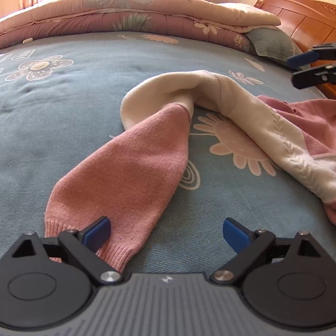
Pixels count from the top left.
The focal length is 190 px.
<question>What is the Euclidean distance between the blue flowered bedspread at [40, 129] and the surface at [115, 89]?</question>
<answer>I'd say 0.140 m.</answer>
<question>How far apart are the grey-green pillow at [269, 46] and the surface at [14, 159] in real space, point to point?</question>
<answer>roughly 1.058 m</answer>
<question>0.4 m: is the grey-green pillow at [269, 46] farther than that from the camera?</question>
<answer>yes</answer>
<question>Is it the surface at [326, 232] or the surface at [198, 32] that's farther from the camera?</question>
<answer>The surface at [198, 32] is the farther one.</answer>
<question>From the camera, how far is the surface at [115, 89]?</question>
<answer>I'd say 0.291 m.</answer>
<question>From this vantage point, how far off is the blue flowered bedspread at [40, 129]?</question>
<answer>Roughly 0.205 m.</answer>
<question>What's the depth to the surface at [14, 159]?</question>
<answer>Depth: 0.169 m.</answer>
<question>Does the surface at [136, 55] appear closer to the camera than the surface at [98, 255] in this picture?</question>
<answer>no</answer>
